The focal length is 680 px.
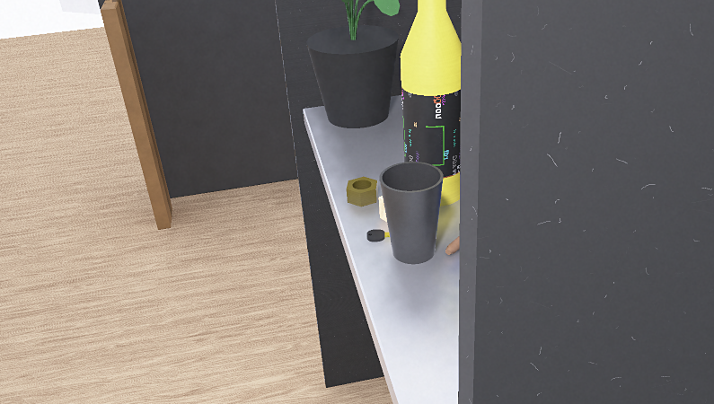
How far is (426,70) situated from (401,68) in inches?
1.53

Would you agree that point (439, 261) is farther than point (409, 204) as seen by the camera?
Yes

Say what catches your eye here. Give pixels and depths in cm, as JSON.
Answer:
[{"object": "key", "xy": [376, 235], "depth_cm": 80.9}, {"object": "nut", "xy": [362, 191], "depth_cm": 86.7}, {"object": "cup", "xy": [412, 209], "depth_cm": 71.5}]

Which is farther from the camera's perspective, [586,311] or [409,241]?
[409,241]

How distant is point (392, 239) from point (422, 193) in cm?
8.0

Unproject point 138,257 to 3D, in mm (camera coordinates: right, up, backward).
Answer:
(-768, -194, -2408)

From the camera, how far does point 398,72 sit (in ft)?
4.618

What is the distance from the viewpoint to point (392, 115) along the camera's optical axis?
1.117 m

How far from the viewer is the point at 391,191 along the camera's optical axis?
2.334 feet

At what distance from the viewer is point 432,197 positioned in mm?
714

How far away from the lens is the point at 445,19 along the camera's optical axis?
76.6 cm

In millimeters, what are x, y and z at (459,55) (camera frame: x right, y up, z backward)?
(117, 168, -778)

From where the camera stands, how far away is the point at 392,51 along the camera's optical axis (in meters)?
1.036

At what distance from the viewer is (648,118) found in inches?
9.42

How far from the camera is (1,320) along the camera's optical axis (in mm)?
2155

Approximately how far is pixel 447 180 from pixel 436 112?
9.3 cm

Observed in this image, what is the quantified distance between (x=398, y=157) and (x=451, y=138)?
17.6 cm

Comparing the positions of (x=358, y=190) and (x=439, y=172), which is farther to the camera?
(x=358, y=190)
